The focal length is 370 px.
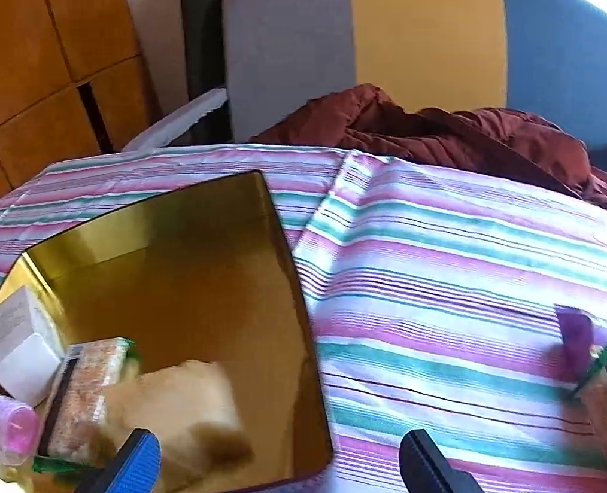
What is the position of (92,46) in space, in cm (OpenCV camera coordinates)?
(-70.4, -76.6, 101.5)

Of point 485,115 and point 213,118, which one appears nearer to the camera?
point 485,115

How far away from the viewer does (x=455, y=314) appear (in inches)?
9.66

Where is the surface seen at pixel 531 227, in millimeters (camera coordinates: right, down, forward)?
(233, -33, 328)

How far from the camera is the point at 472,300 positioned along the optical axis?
0.26m

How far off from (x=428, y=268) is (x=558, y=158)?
367 millimetres

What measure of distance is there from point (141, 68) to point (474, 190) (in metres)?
1.39

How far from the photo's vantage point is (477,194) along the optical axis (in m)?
0.38

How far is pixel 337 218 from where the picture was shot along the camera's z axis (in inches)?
14.19

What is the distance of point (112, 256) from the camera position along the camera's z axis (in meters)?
0.35

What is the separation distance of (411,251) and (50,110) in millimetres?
1158

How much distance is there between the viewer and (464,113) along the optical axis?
1.737 ft

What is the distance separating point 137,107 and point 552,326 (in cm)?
146.9

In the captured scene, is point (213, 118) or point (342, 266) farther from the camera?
point (213, 118)

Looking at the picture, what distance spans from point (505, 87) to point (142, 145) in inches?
33.30

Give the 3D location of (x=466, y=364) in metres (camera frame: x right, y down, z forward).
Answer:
(0.107, 0.070, 0.212)

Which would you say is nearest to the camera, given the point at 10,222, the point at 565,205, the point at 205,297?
the point at 205,297

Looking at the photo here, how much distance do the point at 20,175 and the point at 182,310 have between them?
96.7 cm

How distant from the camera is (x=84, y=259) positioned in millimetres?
343

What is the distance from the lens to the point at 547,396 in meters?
0.18

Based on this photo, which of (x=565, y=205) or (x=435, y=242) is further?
(x=565, y=205)

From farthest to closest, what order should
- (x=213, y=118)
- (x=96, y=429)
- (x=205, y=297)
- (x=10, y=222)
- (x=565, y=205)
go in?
(x=213, y=118)
(x=10, y=222)
(x=565, y=205)
(x=205, y=297)
(x=96, y=429)

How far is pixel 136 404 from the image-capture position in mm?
160
